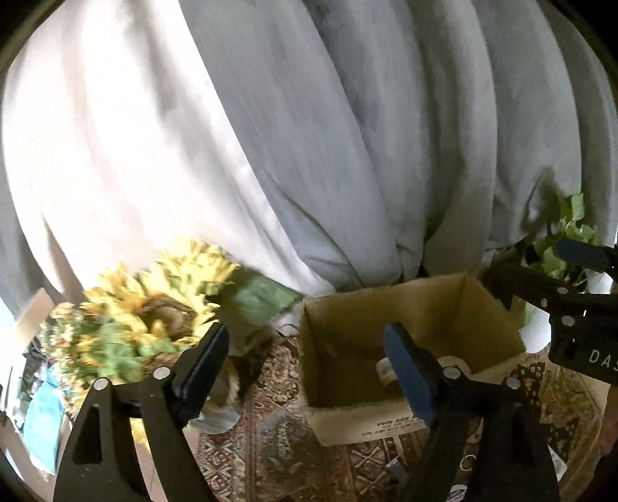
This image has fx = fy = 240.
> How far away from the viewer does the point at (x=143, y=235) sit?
11.0 inches.
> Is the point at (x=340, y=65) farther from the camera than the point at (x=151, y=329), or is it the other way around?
The point at (x=340, y=65).
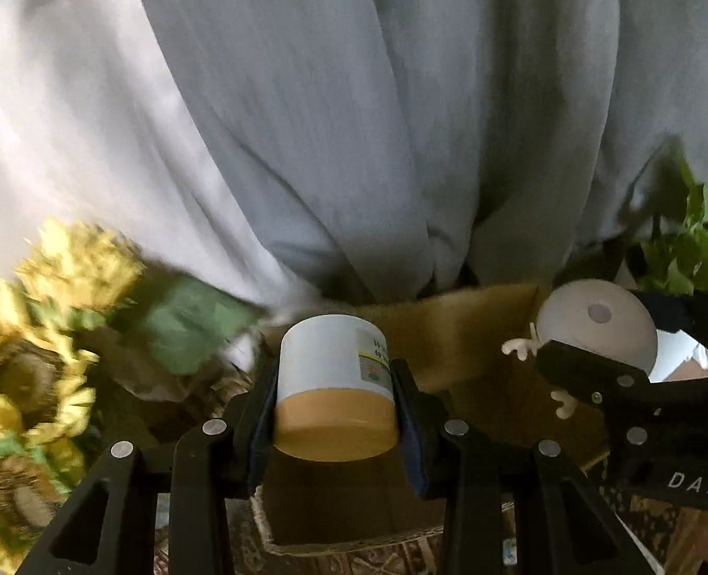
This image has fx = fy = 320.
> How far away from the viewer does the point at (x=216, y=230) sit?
9.5 inches.
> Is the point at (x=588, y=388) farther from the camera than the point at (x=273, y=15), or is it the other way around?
The point at (x=273, y=15).
